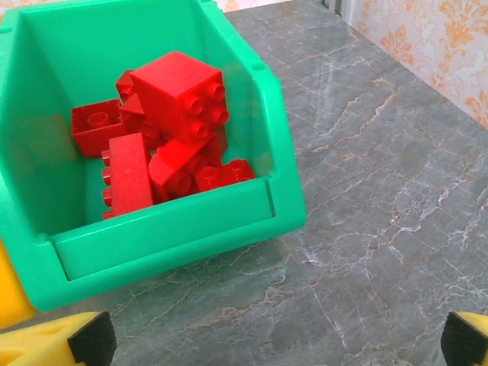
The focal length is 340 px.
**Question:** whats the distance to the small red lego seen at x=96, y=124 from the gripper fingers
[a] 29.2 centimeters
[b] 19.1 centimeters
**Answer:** b

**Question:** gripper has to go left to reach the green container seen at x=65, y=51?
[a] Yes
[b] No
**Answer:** a

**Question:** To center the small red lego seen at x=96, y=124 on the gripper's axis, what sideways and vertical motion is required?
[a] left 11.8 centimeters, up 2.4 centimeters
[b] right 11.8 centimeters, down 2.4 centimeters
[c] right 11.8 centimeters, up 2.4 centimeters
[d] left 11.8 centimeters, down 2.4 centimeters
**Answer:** a

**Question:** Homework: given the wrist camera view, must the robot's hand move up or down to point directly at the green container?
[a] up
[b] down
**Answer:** a

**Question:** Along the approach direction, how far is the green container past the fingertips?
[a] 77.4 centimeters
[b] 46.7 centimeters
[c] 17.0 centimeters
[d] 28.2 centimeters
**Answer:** c

